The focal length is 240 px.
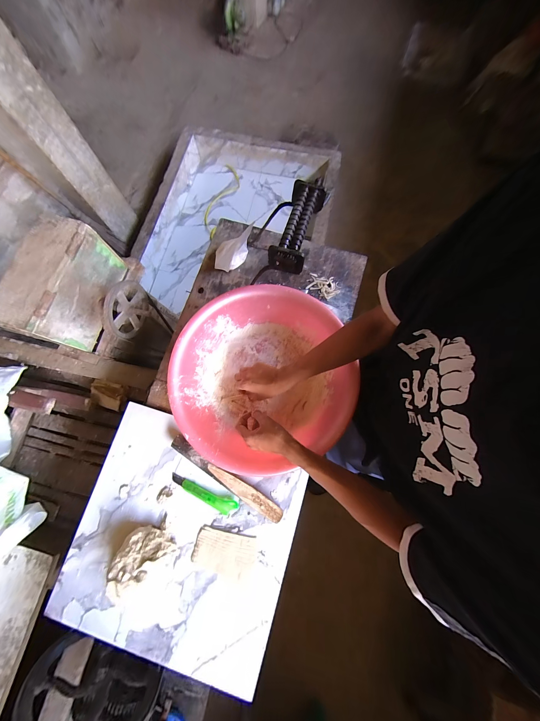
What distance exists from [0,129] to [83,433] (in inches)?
53.85

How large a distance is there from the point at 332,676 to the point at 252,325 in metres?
1.83

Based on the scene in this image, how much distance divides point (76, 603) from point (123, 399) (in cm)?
61.7

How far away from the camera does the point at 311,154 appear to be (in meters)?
1.62

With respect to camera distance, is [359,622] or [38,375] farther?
[359,622]

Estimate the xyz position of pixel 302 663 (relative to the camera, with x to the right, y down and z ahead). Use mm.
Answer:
(165, 1533, 1230)

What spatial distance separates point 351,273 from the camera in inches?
28.01

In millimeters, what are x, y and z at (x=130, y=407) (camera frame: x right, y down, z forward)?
(-360, 121, 624)

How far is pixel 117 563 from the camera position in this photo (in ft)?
1.64

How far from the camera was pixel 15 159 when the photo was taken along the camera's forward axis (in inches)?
45.15

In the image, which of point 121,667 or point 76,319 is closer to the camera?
point 121,667

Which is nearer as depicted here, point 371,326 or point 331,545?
point 371,326

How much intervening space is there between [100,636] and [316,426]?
668mm

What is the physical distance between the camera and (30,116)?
1.02 meters

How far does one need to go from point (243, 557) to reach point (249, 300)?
0.60 m

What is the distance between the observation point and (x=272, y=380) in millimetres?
543

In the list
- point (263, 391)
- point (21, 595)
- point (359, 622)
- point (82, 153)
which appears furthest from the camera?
point (359, 622)

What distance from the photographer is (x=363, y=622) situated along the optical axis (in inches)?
55.91

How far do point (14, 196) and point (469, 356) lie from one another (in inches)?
75.60

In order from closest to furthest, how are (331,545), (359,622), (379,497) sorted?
1. (379,497)
2. (359,622)
3. (331,545)

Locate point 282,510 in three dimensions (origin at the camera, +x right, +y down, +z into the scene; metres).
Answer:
(0.031, 0.352, 0.567)

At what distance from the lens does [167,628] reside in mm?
539

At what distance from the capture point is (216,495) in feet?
1.89
